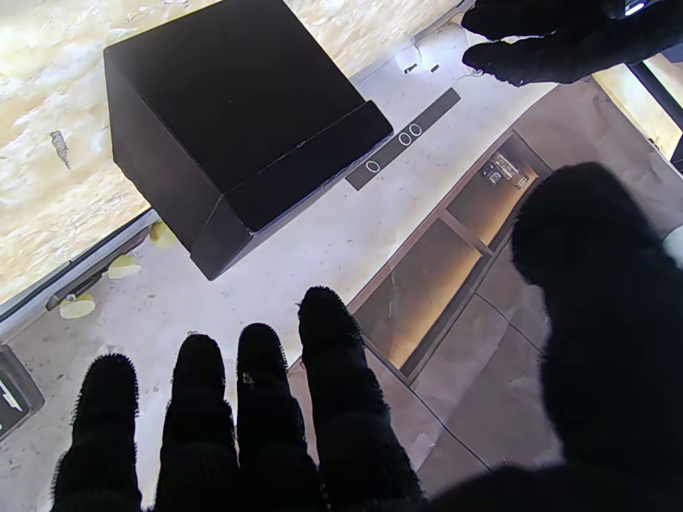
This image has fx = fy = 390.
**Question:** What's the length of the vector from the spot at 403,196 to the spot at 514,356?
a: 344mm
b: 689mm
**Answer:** a

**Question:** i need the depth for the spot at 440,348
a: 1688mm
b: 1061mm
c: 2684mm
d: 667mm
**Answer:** d

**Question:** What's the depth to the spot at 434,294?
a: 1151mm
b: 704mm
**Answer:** b

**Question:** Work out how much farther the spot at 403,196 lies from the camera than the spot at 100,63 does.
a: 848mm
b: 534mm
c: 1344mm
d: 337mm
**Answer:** b

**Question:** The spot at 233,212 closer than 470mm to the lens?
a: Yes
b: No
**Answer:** a

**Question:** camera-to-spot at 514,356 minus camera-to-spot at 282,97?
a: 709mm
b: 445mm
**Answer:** b

